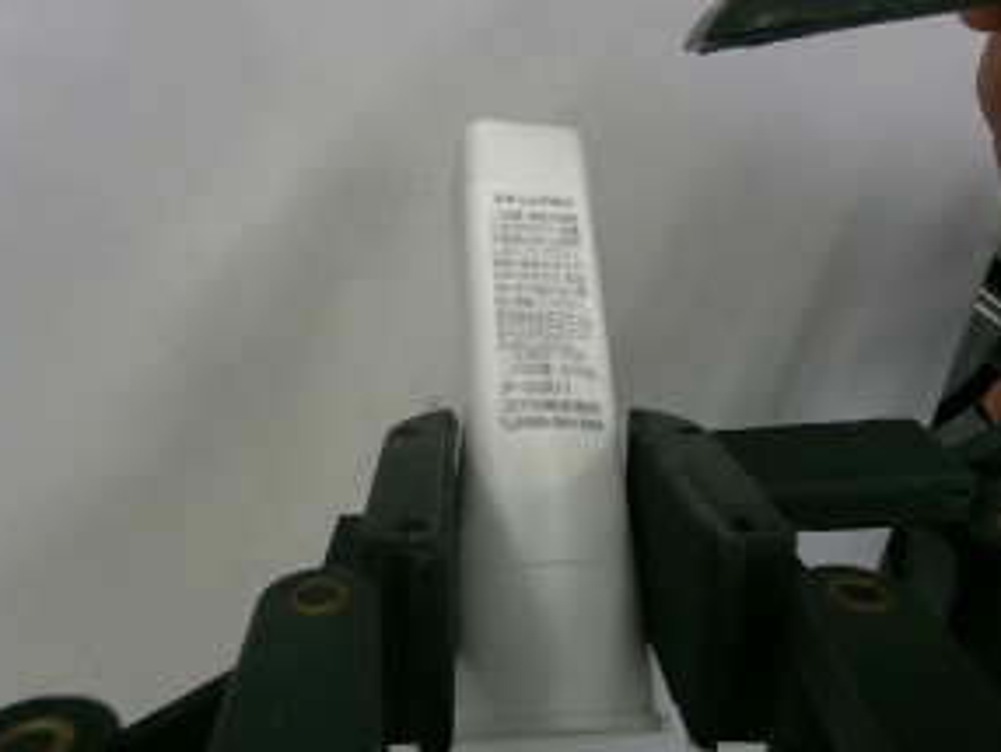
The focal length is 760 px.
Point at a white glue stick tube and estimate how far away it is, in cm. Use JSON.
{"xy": [554, 662], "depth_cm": 7.7}
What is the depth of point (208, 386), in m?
0.166
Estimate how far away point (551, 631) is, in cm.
7.7
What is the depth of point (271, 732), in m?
0.051
